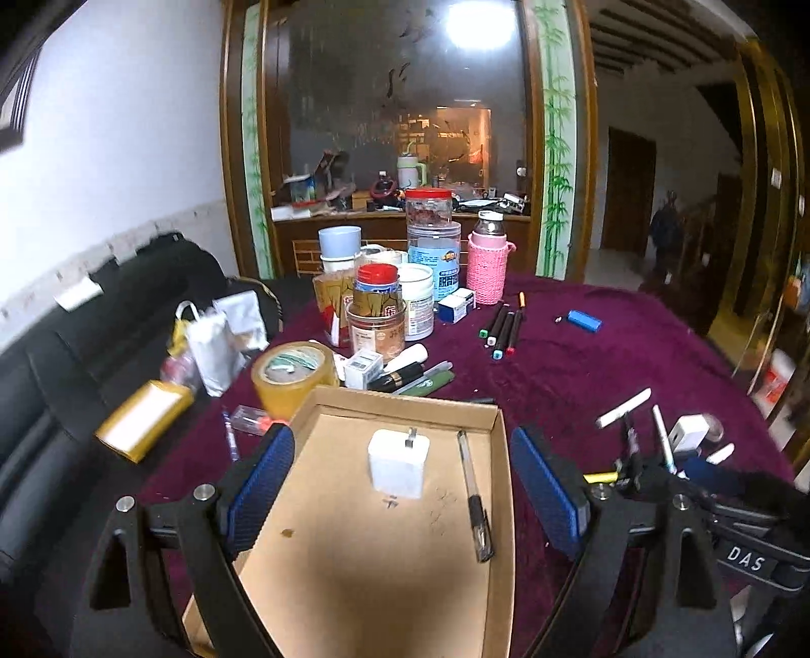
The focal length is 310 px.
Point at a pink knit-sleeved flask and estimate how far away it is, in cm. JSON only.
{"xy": [486, 269], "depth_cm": 57.3}
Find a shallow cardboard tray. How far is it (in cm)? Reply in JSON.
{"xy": [499, 486], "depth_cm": 24.4}
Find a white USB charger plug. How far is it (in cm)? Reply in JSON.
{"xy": [398, 463], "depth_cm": 23.2}
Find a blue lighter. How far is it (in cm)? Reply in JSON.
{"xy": [585, 320], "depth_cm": 52.8}
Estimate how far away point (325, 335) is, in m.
0.52
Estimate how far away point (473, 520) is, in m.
0.23
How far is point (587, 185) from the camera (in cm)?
105.8
